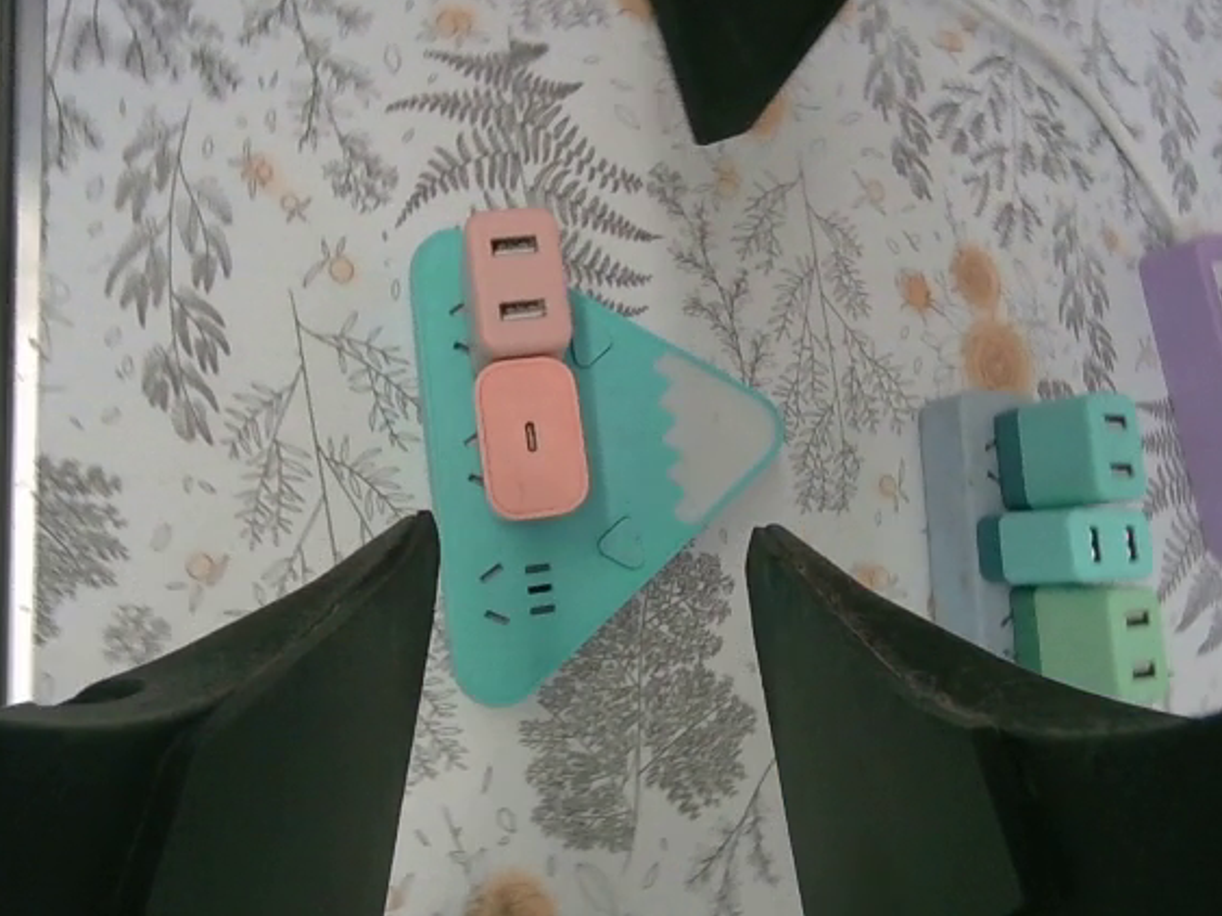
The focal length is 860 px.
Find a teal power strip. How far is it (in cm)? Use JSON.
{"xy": [680, 435], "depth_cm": 27.9}
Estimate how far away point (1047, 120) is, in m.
0.432
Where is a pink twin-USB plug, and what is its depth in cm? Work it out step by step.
Position in the image: (532, 443)
Edges: (507, 211), (539, 518)
Apparent size = sqrt((539 - 507)^2 + (518 - 211)^2) = 309 px
Actual size ≈ 8.3 cm
Distance from the camera = focal length * actual size / apparent size = 860 * 8.3 / 309 = 23.1 cm
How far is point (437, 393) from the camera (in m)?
0.268
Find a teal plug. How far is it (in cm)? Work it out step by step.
Position in the image: (1066, 450)
Edges: (1064, 401), (1075, 504)
Apparent size = sqrt((1075 - 1064)^2 + (504 - 401)^2) = 104 px
Actual size ≈ 3.9 cm
Distance from the camera = focal length * actual size / apparent size = 860 * 3.9 / 104 = 32.2 cm
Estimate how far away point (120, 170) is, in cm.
27.1
